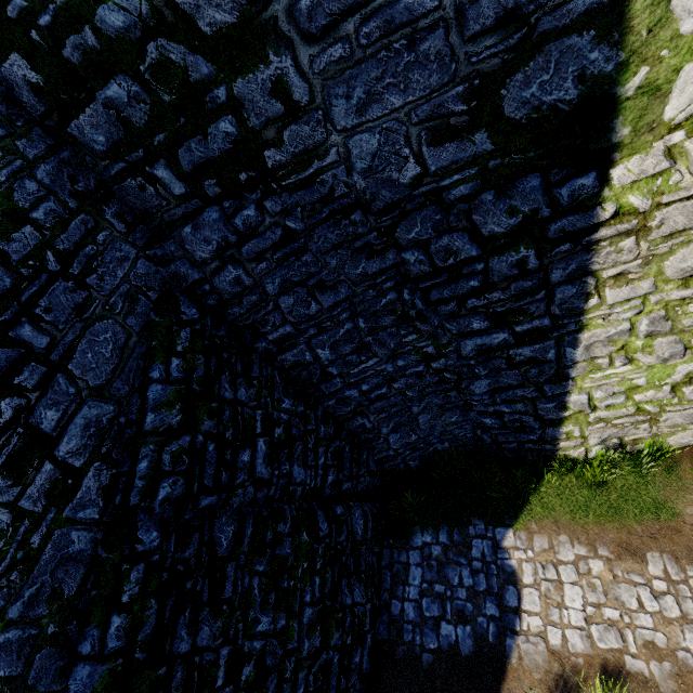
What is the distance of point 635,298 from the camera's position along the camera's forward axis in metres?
4.71

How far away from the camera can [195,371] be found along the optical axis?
5.09 meters

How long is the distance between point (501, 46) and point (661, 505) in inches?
291

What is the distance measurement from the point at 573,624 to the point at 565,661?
53 cm

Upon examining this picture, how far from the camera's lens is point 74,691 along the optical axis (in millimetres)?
3545

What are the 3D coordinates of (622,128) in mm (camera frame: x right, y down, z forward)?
(2794, -2213, 3514)

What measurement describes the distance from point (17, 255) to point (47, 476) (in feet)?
8.12

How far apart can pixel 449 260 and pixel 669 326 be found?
322 centimetres

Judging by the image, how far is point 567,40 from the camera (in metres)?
3.05

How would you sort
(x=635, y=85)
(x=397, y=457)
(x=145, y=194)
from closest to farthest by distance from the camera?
(x=635, y=85)
(x=145, y=194)
(x=397, y=457)

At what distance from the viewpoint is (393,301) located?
18.0ft

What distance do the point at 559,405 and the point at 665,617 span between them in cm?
339

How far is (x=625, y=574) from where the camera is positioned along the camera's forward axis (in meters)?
5.74

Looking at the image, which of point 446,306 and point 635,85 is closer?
point 635,85

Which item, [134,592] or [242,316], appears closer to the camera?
[134,592]

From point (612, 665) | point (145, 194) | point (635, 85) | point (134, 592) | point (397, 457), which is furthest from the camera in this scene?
point (397, 457)

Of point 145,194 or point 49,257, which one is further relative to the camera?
point 145,194

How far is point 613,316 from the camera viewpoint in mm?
4887

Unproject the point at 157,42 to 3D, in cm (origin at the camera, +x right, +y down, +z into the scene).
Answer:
(-190, -305, 348)

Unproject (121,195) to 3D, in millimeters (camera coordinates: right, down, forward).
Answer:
(-3242, -2180, 5000)

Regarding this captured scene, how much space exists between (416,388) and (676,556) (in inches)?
192

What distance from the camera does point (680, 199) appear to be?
150 inches

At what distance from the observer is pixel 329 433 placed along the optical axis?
6895 mm
